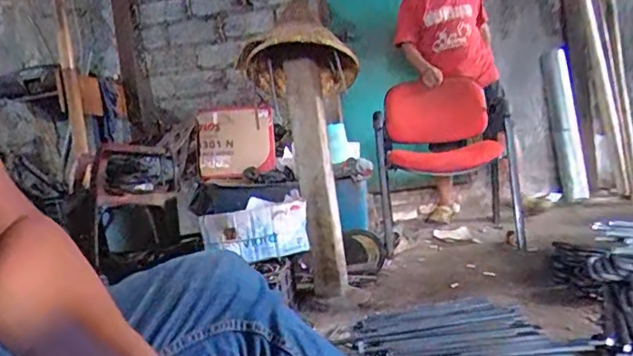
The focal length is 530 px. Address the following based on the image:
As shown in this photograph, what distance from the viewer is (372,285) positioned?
6.740ft

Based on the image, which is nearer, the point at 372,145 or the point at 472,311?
the point at 472,311

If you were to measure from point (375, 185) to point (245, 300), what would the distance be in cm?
229.9

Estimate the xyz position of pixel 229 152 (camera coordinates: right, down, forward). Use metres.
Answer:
(-0.380, -0.113, 2.324)

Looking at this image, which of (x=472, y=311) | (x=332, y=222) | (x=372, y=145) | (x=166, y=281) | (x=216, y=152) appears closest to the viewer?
(x=166, y=281)

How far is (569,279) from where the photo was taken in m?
1.742

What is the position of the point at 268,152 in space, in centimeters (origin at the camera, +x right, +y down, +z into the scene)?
(-20.4, -11.1, 227.1)

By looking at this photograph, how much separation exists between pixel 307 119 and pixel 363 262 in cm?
63.4

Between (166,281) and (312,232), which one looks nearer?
(166,281)

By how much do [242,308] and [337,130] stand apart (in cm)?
177.6

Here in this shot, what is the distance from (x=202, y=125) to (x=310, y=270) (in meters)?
0.930

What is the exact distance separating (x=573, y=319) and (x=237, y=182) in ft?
4.417

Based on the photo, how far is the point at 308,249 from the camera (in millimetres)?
1815

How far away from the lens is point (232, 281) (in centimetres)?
57.6

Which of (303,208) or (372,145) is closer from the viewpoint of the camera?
(303,208)

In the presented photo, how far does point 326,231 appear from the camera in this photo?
1.819 meters

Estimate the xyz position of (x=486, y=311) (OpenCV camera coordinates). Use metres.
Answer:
(0.390, 0.306, 1.213)

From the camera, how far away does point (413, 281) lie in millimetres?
2061

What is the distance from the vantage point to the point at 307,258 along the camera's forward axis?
6.198 feet

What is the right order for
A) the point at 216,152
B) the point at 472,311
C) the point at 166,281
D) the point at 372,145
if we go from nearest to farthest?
1. the point at 166,281
2. the point at 472,311
3. the point at 216,152
4. the point at 372,145

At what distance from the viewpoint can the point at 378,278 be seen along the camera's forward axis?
2089mm

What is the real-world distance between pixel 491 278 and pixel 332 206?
2.175 ft

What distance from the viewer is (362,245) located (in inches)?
82.06
